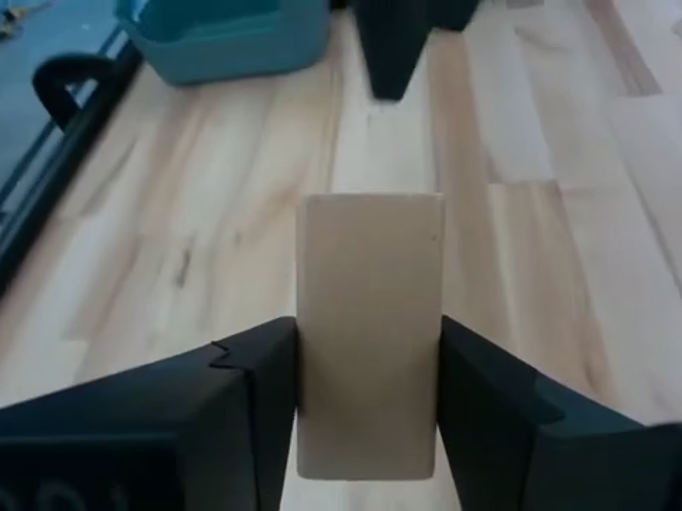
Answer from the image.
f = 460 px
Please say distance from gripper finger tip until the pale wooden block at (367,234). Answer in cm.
2.9

